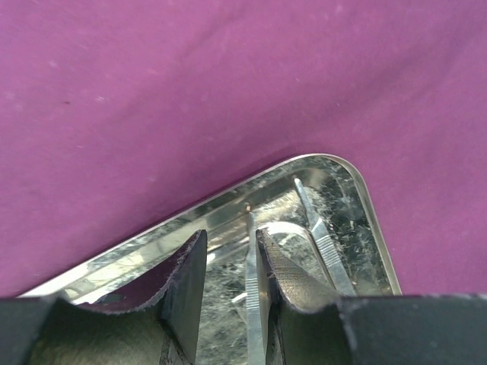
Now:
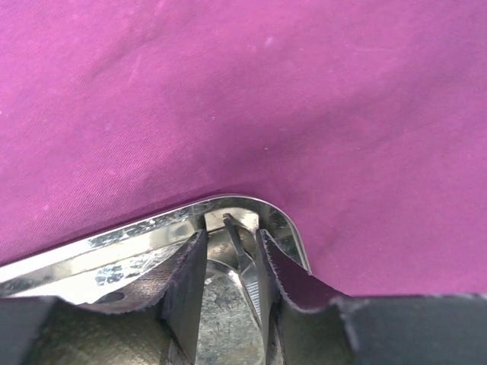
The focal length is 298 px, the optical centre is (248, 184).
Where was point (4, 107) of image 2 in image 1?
[107, 92]
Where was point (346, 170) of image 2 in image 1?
[400, 118]
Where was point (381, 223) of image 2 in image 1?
[428, 162]
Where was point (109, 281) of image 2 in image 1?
hidden
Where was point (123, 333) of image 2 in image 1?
on the gripper
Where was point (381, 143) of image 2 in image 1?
[428, 91]
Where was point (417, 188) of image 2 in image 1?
[456, 128]
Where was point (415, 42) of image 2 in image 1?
out of view
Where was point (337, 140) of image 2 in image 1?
[393, 92]
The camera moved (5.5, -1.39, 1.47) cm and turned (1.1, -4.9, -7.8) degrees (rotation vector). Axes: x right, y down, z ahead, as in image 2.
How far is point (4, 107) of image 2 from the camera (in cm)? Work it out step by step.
Match in image 1: (107, 92)
Lens distortion: small
Corrected for the turn = (107, 92) rotated by (-1.1, 4.9, 7.8) degrees = (150, 85)
Disparity in x = 150 - 4 = 146 px
Pixels from centre = 150 - 248 = -98 px
Depth = (focal length * move right - pixels from centre * move ahead) / disparity = (298 * 5.5 - (-98) * 1.47) / 146 = (1639 - (-144.06)) / 146 = 1783.06 / 146 = 12.2 cm
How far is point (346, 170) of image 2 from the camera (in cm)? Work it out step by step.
Match in image 1: (400, 118)
Lens distortion: small
Corrected for the turn = (400, 118) rotated by (-1.1, 4.9, 7.8) degrees = (441, 145)
Disparity in x = 441 - 346 = 95 px
Pixels from centre = 441 - 248 = 193 px
Depth = (focal length * move right - pixels from centre * move ahead) / disparity = (298 * 5.5 - 193 * 1.47) / 95 = (1639 - 283.71) / 95 = 1355.29 / 95 = 14.3 cm
